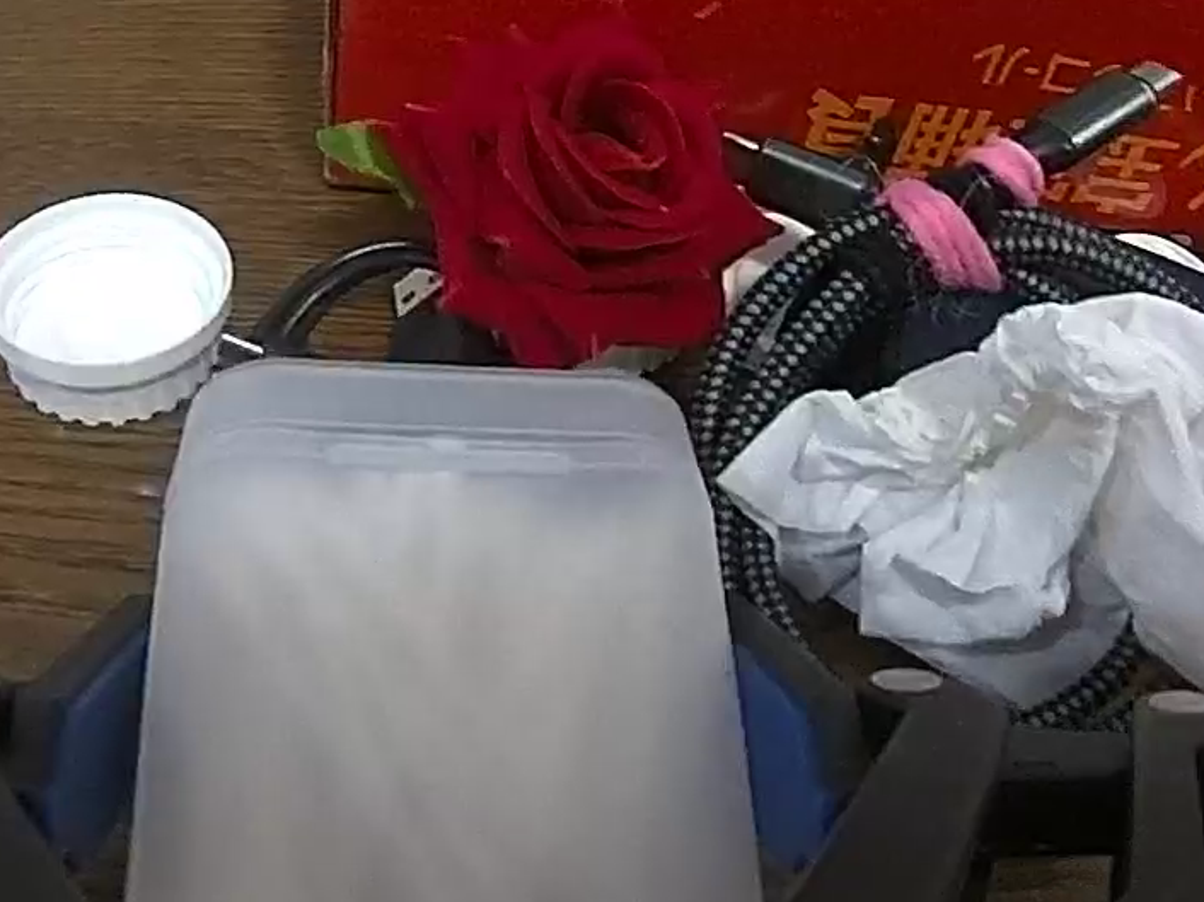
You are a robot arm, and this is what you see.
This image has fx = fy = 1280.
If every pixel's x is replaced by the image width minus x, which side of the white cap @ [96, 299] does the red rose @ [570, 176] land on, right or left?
left

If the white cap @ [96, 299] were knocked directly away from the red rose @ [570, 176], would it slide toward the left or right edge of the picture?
left

